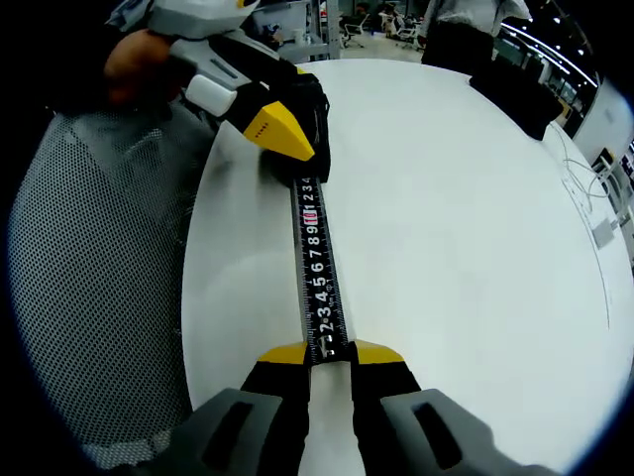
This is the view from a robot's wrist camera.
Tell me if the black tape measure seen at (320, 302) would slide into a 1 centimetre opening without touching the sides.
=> Nope
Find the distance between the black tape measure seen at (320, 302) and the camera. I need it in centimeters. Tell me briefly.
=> Approximately 12.5 centimetres.
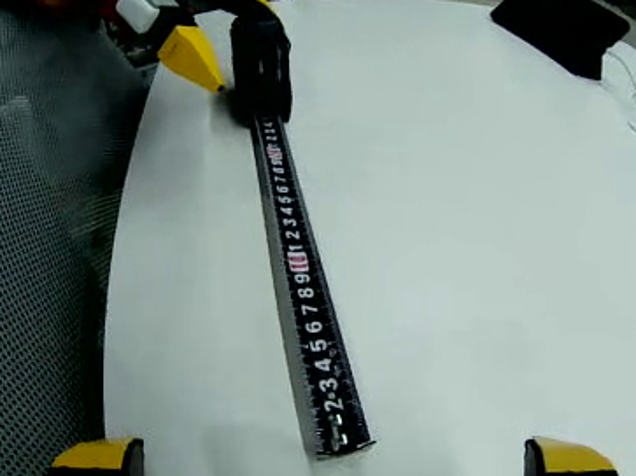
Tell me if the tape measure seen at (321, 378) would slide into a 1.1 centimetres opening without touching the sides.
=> Nope
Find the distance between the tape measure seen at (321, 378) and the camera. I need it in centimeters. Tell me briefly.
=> Approximately 16.5 centimetres.
